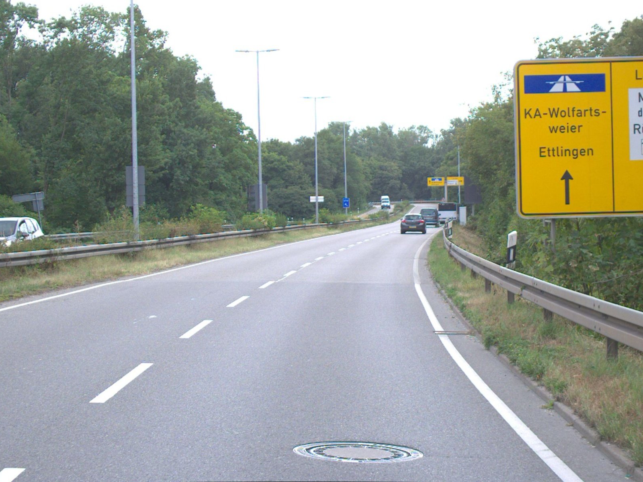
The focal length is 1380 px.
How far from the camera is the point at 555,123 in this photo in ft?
64.9

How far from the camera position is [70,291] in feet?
88.6

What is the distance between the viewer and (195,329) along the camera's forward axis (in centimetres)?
1889

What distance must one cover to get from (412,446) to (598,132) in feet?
36.6

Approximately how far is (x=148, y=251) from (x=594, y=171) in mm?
24672

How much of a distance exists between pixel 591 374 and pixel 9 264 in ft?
61.6

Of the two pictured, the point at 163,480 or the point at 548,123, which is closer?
the point at 163,480

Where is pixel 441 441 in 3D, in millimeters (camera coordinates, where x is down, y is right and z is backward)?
(1428, 865, -9909)

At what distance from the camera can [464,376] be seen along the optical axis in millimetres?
13973

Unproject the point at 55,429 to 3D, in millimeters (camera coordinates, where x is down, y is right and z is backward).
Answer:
(1360, -1923, -9938)

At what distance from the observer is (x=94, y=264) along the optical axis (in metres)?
35.6

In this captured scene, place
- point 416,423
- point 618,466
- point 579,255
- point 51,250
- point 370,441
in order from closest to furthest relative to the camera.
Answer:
point 618,466
point 370,441
point 416,423
point 51,250
point 579,255

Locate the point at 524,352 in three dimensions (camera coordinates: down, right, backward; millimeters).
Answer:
(1157, 2115, -14405)

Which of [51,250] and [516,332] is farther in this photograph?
[51,250]

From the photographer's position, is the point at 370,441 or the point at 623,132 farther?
the point at 623,132

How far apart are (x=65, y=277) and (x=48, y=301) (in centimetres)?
481

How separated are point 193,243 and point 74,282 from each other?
21108 mm

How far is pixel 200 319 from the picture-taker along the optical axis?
67.6 ft

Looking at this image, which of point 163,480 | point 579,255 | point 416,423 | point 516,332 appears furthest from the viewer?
point 579,255

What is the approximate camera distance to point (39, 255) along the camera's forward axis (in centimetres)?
3108

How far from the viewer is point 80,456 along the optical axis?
29.3 ft

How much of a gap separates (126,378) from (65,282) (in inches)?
608

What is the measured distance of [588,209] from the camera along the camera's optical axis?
19808mm
